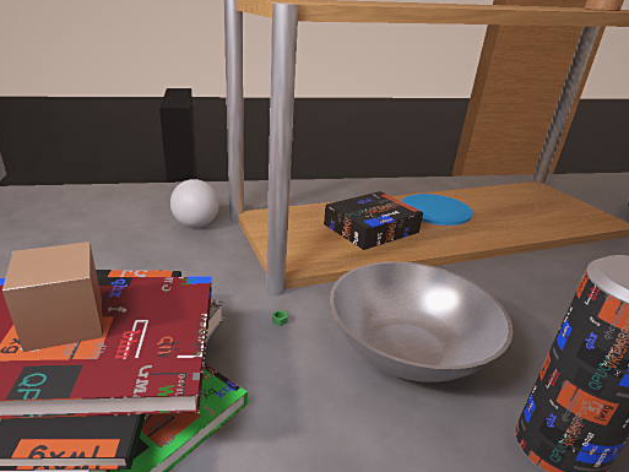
Along the viewing direction, how far away is the ball at <194, 202>? Reply in plain English.
Roughly 0.512 m.
Along the viewing direction, how far away is the spot at pixel <258, 336>? Reply in plain English.
Roughly 0.378 m.
Along the viewing direction, how far away is the box at <372, 220>? Reply in plain English.
Roughly 0.509 m.
Along the viewing direction, how far away is the can at <608, 364>? Reply in plain English.
Roughly 0.241 m.
